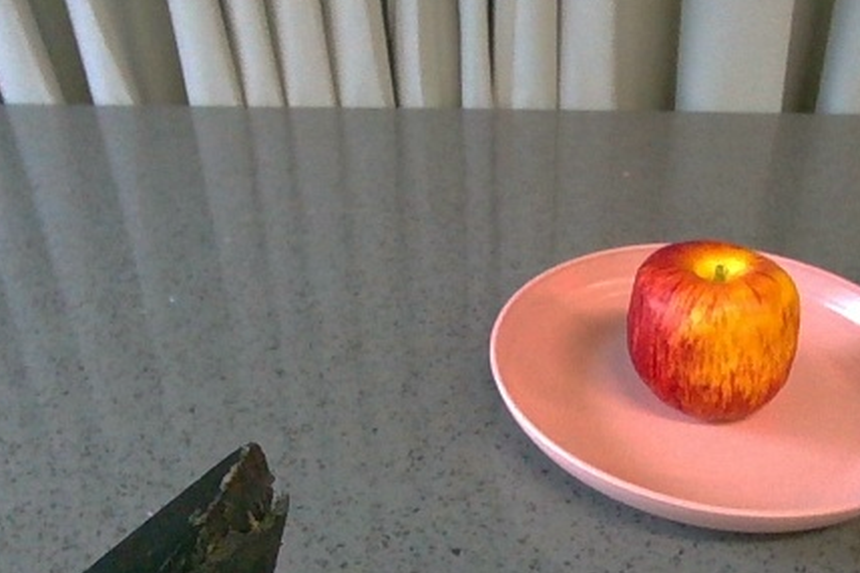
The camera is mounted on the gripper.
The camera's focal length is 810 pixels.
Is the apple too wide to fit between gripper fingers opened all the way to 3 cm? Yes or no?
yes
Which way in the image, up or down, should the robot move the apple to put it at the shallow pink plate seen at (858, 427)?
down
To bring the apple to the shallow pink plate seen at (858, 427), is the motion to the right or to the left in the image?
right
